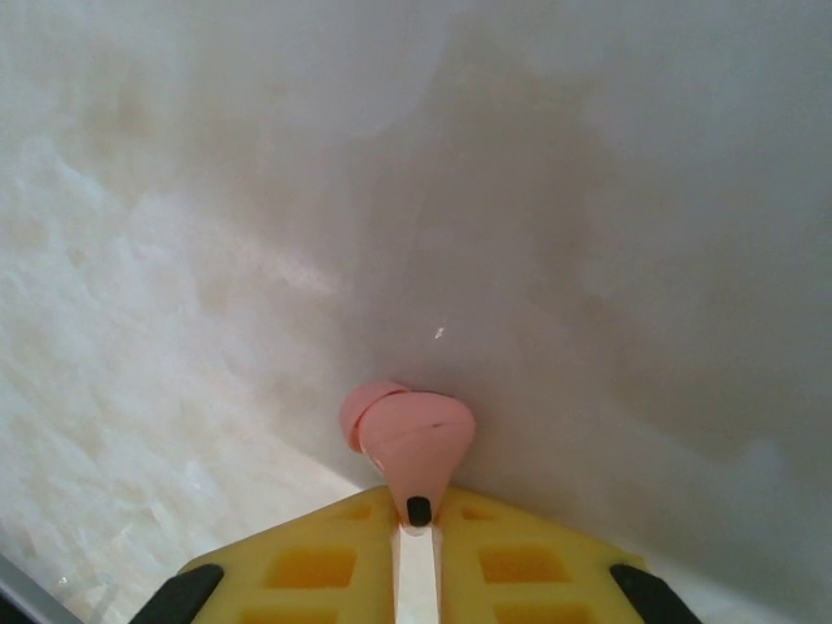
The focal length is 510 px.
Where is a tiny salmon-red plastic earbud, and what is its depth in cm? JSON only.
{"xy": [406, 437], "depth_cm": 7.8}
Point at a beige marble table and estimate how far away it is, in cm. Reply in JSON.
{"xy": [195, 259], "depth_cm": 9.9}
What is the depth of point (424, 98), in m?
0.07
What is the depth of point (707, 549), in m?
0.07
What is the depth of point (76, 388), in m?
0.14
